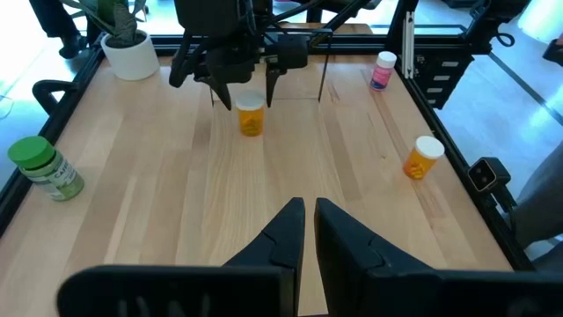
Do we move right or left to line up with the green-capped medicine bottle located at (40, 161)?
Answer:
In the photo, the green-capped medicine bottle located at (40, 161) is found to the left of the gripper.
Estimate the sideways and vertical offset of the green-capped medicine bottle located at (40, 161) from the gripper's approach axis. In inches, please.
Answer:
The sideways and vertical offset from the gripper's axis to the green-capped medicine bottle located at (40, 161) is 13.3 inches left and 2.9 inches down.
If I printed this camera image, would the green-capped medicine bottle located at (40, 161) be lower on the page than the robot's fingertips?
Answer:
No.
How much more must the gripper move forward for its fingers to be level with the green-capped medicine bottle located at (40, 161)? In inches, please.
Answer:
Moving straight along its axis, the tool tip reaches the level of the green-capped medicine bottle located at (40, 161) after 10.0 inches.
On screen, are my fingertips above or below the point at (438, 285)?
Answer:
The fingertips appear above the point at (438, 285) in the photo.
